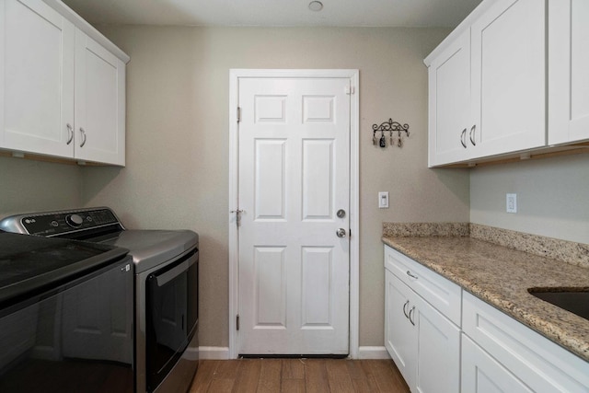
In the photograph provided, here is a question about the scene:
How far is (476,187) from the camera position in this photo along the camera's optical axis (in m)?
1.89

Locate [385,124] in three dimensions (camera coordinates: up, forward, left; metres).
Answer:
(0.55, 1.94, -0.69)

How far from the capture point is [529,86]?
3.59 feet

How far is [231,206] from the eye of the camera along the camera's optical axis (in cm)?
191

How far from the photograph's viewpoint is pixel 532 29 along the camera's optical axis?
1073mm

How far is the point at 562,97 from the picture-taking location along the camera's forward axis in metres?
0.97

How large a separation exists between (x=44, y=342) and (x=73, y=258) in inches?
9.5

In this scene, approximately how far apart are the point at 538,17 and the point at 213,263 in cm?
221

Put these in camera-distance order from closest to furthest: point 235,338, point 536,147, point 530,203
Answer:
point 536,147, point 530,203, point 235,338

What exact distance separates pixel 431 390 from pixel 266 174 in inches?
62.2

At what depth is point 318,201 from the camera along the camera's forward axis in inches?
75.6

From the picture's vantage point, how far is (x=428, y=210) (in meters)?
1.95

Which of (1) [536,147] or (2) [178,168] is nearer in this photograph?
(1) [536,147]

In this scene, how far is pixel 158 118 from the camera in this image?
6.33 feet

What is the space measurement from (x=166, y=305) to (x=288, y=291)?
0.86m

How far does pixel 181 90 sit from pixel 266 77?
65cm

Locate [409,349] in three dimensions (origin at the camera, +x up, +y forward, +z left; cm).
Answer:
(-91, 151, -68)

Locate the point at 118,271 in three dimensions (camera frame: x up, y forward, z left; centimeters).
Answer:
(-29, 97, 67)

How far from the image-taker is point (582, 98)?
35.9 inches

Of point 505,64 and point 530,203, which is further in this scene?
point 530,203

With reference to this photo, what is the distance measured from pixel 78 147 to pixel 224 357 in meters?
1.72

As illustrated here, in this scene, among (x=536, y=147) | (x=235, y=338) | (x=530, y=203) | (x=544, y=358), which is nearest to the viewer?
(x=544, y=358)

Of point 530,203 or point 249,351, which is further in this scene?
point 249,351
